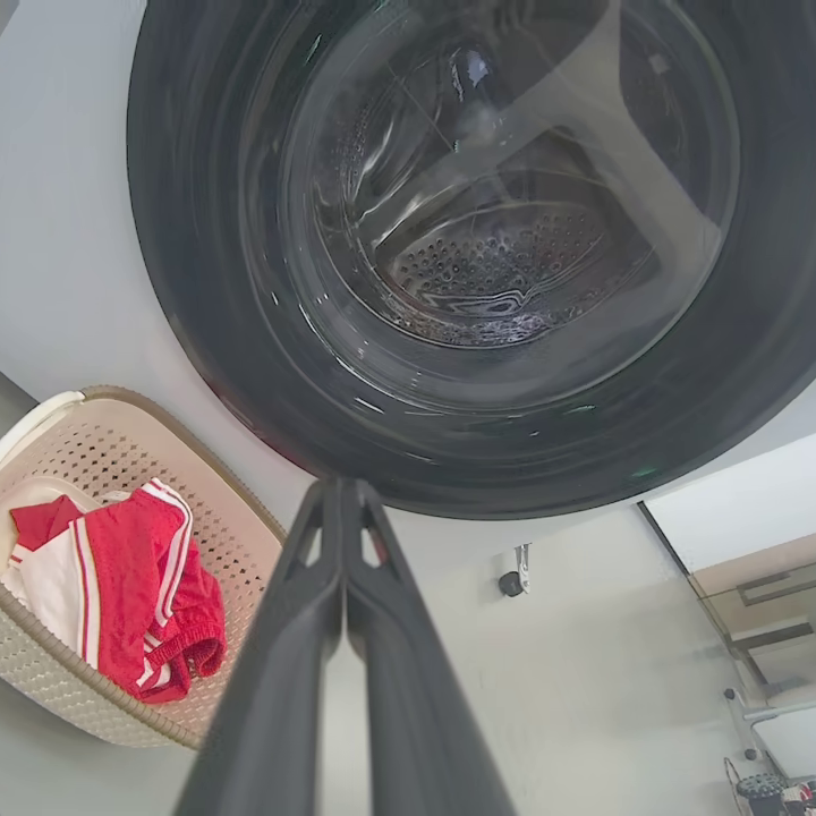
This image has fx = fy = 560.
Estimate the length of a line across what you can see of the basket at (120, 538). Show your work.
Physical size ≈ 22.6 cm
Endpoints: (38, 702), (178, 423)
Apparent size = √((178 - 38)² + (702 - 423)²) = 312 px
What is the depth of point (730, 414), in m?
0.366
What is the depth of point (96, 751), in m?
0.440
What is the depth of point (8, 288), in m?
0.447
